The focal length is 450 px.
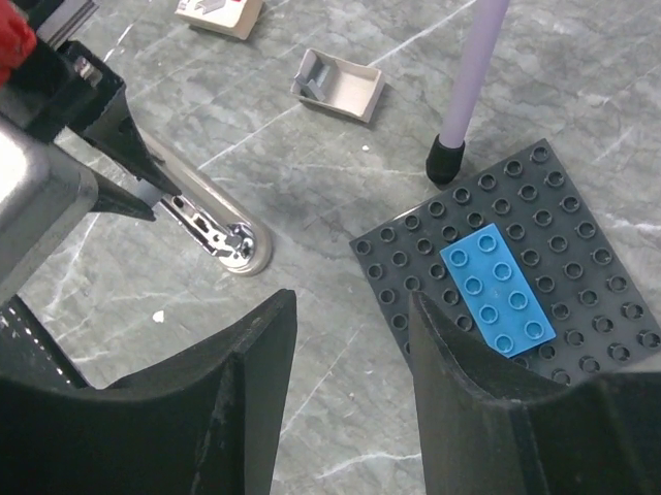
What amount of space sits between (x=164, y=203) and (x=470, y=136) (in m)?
0.193

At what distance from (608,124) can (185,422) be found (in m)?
0.267

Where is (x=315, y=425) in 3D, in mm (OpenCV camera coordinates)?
(-9, 109, 277)

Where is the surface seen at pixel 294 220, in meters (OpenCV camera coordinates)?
(-0.022, -0.018, 0.293)

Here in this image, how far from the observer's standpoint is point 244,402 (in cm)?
9.0

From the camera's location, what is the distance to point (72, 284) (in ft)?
1.130

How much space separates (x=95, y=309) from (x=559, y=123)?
334 mm

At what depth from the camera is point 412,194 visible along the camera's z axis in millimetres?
271

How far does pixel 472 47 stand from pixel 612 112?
105 millimetres

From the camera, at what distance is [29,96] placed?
0.089 metres

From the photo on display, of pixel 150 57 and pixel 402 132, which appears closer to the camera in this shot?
pixel 402 132

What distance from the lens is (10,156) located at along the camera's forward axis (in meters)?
0.086

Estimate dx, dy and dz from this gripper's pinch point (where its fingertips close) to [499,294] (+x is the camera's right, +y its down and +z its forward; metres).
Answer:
(0.079, 0.006, 0.071)

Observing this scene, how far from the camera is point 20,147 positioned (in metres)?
0.086

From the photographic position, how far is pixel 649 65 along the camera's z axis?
0.773ft

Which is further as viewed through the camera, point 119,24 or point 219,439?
point 119,24

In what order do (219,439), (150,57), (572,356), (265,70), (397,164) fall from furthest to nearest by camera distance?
(150,57) → (265,70) → (397,164) → (572,356) → (219,439)

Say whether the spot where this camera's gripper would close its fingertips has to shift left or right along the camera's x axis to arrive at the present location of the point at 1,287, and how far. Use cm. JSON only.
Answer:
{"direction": "left", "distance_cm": 7.5}

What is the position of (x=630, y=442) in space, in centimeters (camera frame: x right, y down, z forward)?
(2.0, 1.3, 2.9)

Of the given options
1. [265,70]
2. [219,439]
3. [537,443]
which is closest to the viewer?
[537,443]

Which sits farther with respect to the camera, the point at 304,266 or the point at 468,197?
the point at 304,266

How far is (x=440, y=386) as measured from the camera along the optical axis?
0.079m

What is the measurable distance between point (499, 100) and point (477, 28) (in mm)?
78

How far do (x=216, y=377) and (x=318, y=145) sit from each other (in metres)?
0.232

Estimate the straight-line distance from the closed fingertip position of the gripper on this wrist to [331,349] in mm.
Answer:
137

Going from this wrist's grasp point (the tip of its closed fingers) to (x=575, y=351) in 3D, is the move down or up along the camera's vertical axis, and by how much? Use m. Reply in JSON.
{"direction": "down", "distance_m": 0.037}

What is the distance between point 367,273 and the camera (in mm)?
264
